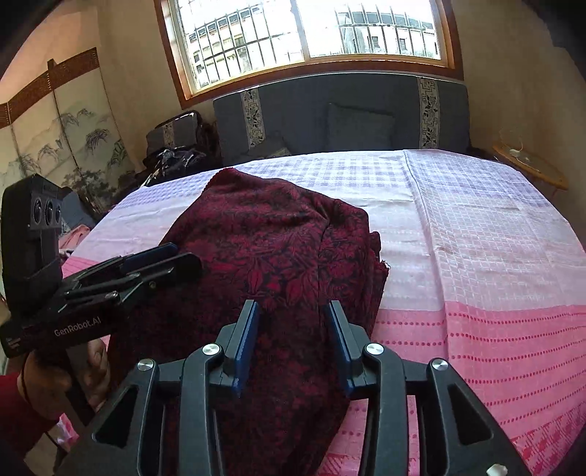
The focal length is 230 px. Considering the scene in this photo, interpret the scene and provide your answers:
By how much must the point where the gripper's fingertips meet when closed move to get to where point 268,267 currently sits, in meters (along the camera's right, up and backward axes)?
(-0.017, 0.024, -0.018)

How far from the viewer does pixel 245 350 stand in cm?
7.7

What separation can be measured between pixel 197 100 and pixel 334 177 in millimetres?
1566

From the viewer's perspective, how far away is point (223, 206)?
20.2cm

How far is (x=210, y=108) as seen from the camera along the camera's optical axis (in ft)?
4.482

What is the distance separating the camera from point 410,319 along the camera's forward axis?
0.186 m

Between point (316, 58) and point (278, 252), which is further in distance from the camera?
point (316, 58)

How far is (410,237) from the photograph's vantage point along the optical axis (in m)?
0.266

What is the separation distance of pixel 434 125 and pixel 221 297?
132.7 cm

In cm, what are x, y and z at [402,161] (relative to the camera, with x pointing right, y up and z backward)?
(24.6, 19.4, -43.3)

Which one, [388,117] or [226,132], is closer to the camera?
[388,117]

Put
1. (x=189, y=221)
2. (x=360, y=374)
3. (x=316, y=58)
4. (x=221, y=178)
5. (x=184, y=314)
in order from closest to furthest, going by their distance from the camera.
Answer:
(x=360, y=374), (x=184, y=314), (x=189, y=221), (x=221, y=178), (x=316, y=58)

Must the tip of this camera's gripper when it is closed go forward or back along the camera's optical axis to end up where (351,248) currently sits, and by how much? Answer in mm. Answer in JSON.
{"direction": "forward", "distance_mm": 31}

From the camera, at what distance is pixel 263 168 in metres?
0.531

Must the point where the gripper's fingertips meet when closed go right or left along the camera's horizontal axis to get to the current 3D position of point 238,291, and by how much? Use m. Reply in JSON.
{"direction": "left", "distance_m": 0.035}

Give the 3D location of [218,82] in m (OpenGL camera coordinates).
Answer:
(-0.600, 1.352, -1.391)

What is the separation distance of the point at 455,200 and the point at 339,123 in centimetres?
91.3

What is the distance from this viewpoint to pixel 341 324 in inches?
3.47

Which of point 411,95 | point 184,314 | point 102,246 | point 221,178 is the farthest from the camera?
point 411,95

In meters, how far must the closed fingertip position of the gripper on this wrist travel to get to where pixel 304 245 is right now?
0.052

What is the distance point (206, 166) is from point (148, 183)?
343mm

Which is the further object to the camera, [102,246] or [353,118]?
[353,118]

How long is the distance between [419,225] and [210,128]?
1.649 metres

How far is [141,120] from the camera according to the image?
1.448 metres

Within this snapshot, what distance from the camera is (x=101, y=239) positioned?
471 millimetres

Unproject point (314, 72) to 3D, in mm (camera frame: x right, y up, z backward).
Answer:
(134, 1080, -1066)

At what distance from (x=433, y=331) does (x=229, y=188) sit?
0.247m
